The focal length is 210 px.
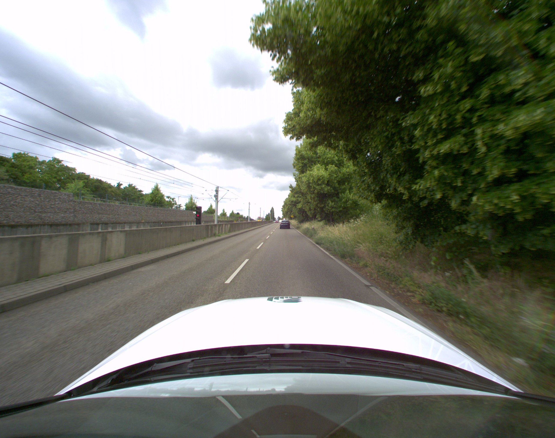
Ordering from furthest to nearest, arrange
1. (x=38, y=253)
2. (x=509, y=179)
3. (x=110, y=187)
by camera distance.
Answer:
(x=110, y=187), (x=38, y=253), (x=509, y=179)

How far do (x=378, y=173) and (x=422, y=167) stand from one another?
5.41 feet

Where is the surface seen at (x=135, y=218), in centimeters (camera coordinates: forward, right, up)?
(2138, -1505, -9)

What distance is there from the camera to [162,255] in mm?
8540

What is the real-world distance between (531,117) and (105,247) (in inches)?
384

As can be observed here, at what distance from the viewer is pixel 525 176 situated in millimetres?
2700

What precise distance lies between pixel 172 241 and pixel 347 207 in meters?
12.4

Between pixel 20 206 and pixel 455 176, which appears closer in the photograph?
pixel 455 176

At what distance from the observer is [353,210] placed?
16.6 metres

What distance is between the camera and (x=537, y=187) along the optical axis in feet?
7.79

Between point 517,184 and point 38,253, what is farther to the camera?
point 38,253

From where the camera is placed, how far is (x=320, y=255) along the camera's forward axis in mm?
8822

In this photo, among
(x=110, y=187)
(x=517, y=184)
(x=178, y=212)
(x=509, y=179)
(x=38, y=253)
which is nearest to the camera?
(x=517, y=184)

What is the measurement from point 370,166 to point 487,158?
3.02 metres

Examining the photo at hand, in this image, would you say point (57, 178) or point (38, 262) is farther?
point (57, 178)

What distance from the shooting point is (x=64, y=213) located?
14514 millimetres

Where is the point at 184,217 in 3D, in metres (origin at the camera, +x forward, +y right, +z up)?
(32.09, -14.93, 0.04)

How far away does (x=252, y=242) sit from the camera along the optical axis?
14465 millimetres

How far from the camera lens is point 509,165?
276cm

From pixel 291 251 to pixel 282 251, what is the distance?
0.44m

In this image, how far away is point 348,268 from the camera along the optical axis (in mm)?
6428

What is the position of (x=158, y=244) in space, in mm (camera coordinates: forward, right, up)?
(9754, -5760, -1243)

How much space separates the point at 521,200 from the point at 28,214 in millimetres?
20696
